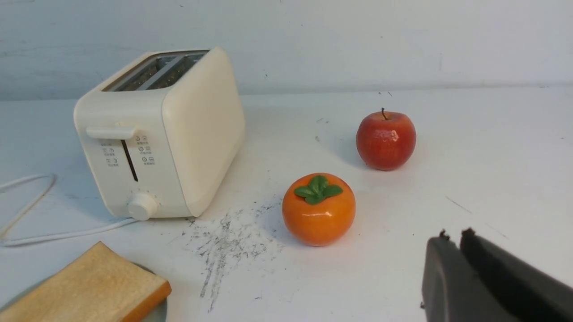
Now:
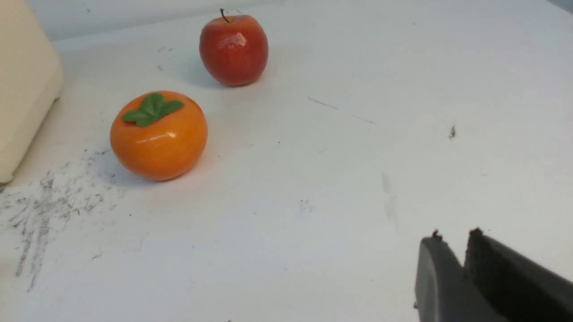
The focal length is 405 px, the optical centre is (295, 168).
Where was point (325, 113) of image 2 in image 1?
[460, 215]
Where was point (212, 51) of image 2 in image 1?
[367, 141]
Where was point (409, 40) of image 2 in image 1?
[556, 155]
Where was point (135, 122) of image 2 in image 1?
[304, 198]
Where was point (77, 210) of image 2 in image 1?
[246, 253]
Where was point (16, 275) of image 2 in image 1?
[200, 296]
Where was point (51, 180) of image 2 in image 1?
[228, 221]
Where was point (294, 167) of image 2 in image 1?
hidden
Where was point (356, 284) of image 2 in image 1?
out of view
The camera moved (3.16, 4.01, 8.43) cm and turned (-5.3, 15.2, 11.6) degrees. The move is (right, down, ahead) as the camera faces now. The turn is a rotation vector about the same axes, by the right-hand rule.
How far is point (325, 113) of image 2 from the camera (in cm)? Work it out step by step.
In image 1: (460, 215)
Lens distortion: small
With the camera's turn undone = (460, 215) rotated by (5.3, -15.2, -11.6) degrees = (347, 154)
Disparity in y = 154 − 113 = 41 px
Pixels from centre = 154 − 168 = -14 px
Depth = (focal length × move down − pixels from centre × move ahead) / disparity = (405 × 4.01 − (-14) × 8.43) / 41 = (1624.05 − (-118.02)) / 41 = 1742.07 / 41 = 42.5 cm
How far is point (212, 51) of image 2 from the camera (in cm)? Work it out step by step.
In image 1: (367, 141)
Lens distortion: small
With the camera's turn undone = (367, 141) rotated by (5.3, -15.2, -11.6) degrees = (249, 100)
Disparity in y = 100 − 51 = 49 px
Pixels from centre = 100 − 168 = -68 px
Depth = (focal length × move down − pixels from centre × move ahead) / disparity = (405 × 4.01 − (-68) × 8.43) / 49 = (1624.05 − (-573.24)) / 49 = 2197.29 / 49 = 44.8 cm
